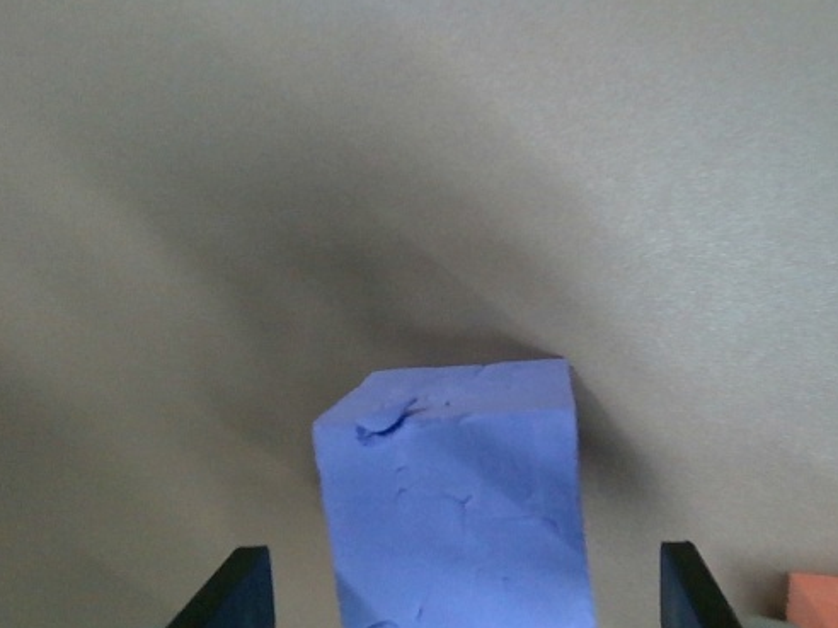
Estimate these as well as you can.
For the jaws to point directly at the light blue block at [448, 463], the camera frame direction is up.
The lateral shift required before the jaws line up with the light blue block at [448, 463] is 4 mm left.
